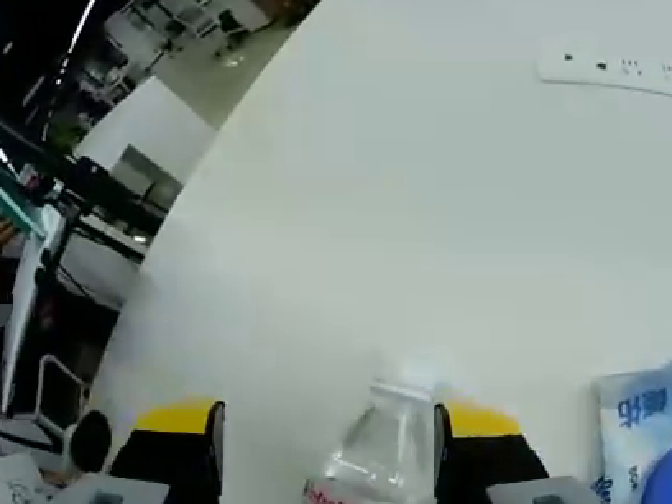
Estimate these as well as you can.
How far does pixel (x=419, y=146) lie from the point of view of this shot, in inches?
10.6 inches
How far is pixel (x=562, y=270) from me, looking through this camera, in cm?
16.8 centimetres
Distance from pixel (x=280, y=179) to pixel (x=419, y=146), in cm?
14.9 centimetres
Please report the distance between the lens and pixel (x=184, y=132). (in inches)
67.5 inches
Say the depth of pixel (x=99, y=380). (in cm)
38.4 centimetres
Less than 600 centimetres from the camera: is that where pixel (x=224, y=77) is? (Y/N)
Y
